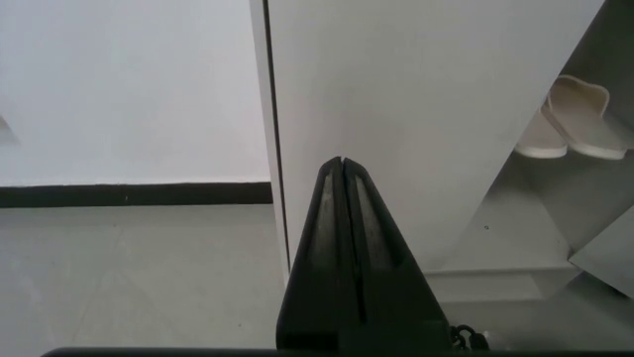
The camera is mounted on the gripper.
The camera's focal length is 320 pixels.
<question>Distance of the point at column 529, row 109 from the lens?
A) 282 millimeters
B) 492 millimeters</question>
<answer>A) 282 millimeters</answer>
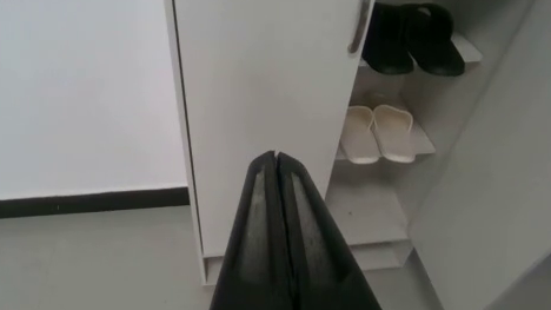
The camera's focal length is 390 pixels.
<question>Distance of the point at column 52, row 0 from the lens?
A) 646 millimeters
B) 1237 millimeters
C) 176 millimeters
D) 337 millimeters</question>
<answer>A) 646 millimeters</answer>
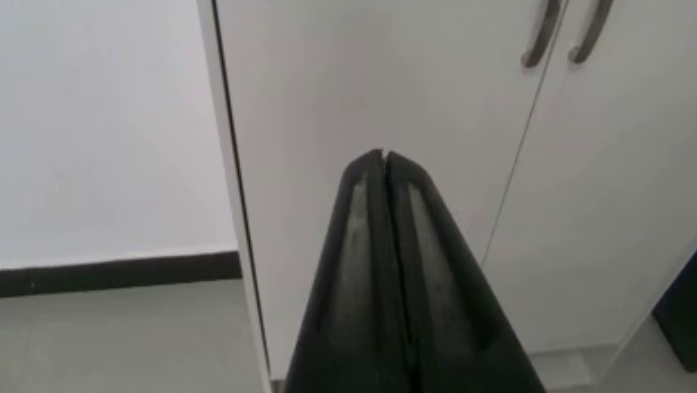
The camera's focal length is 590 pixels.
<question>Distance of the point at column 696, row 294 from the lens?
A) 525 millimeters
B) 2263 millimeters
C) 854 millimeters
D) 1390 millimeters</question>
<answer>C) 854 millimeters</answer>
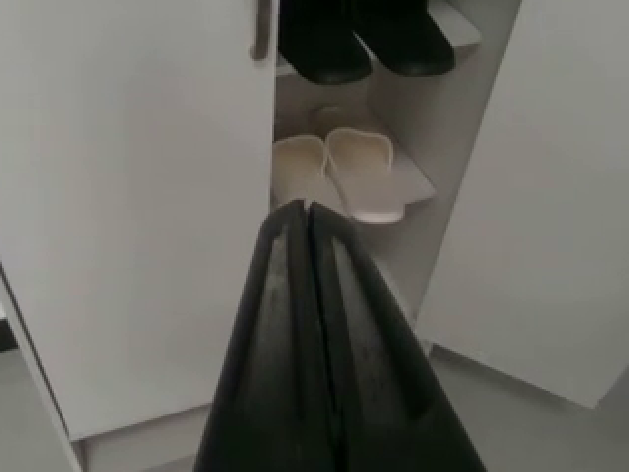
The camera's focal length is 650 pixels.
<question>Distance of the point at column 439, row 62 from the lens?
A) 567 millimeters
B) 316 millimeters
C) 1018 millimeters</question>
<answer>A) 567 millimeters</answer>
